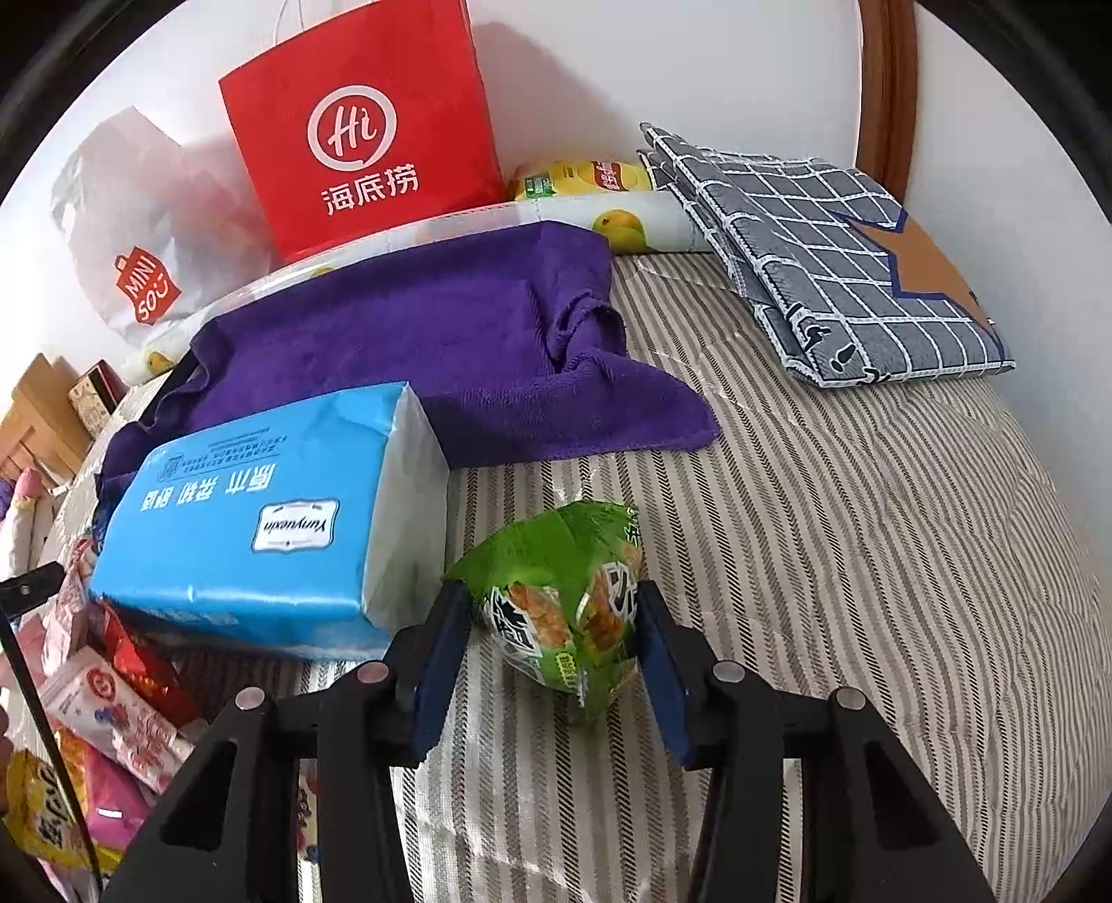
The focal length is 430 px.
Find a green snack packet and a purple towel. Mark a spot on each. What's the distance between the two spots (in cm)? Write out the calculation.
Green snack packet: pixel (554, 581), depth ≈ 10.0 cm
Purple towel: pixel (504, 330), depth ≈ 23.9 cm
Difference in the image plane ≈ 11.6 cm
Depth difference = 23.9 - 10.0 = 13.9 cm
Straight-line distance = √(difference in the image plane² + depth difference²) = √(11.6² + 13.9²) = 18.1 cm
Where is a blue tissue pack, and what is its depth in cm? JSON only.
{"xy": [291, 528], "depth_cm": 10.0}
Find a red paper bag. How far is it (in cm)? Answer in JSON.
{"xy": [395, 145], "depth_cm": 25.6}
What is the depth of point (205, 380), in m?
0.263
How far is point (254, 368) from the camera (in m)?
0.273
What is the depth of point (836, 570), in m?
0.135
